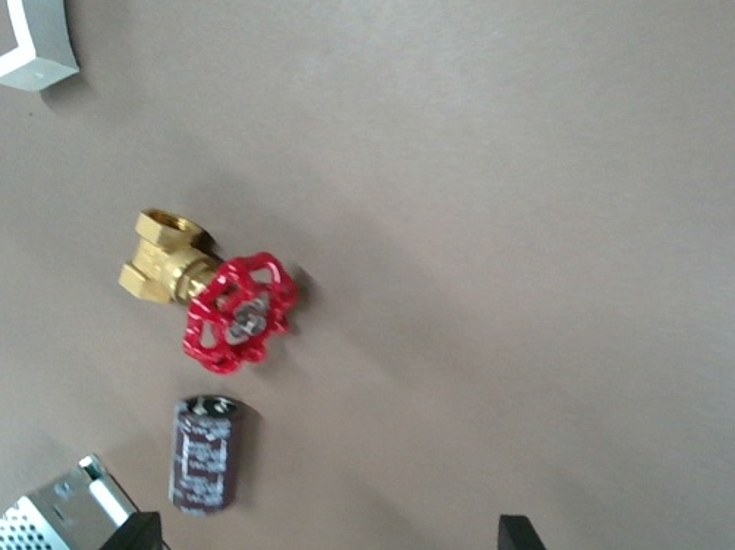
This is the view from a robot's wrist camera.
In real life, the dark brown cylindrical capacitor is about 2.0 in long.
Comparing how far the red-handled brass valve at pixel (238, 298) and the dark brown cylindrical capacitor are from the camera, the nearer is the red-handled brass valve.
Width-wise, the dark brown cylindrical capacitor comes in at 1.1 in.
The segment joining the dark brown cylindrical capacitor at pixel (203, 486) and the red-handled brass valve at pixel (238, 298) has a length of 3.6 in.
